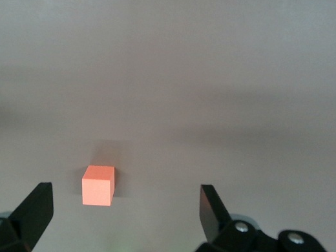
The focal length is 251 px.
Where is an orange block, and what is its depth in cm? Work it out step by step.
Position in the image: (98, 185)
Edges: (97, 205), (98, 166)
Size in pixels = √((98 - 97)² + (205 - 166)²) = 39 px
Physical size ≈ 8.6 cm
Distance from the camera = focal length × physical size / size in pixels = 251 × 8.6 / 39 = 55.3 cm
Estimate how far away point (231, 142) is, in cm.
55.9
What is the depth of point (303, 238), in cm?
9.4
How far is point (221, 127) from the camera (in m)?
0.550
